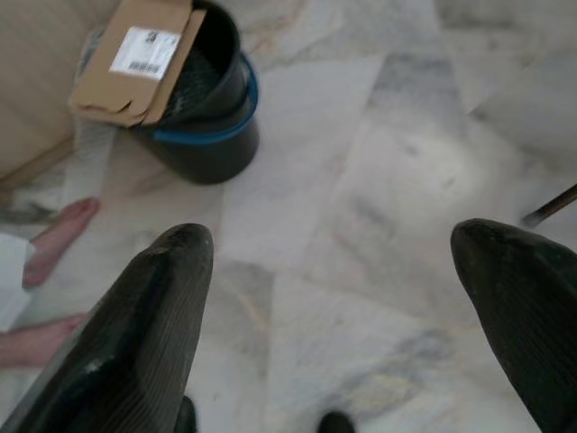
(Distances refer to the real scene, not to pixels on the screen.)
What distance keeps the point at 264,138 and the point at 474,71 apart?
1.729 feet

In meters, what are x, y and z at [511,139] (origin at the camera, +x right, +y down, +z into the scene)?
(0.528, -0.167, 0.829)

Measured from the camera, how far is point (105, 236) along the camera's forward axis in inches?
34.74

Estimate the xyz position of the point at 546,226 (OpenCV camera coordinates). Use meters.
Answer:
(0.575, 0.032, 0.782)

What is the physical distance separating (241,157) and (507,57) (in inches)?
26.68

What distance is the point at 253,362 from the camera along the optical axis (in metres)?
0.724

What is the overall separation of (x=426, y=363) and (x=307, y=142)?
0.527 meters

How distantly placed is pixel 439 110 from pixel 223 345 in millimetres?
713

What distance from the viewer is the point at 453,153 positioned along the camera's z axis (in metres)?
0.824

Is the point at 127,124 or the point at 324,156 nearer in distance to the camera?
the point at 127,124

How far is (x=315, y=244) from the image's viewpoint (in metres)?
0.781

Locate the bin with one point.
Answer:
[212, 135]

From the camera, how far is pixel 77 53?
2.422ft

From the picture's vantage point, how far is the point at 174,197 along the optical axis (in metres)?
0.882

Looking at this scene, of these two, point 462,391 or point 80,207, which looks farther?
point 80,207

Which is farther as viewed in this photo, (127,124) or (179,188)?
(179,188)

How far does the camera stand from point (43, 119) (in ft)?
2.692

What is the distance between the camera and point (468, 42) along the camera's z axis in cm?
88.1
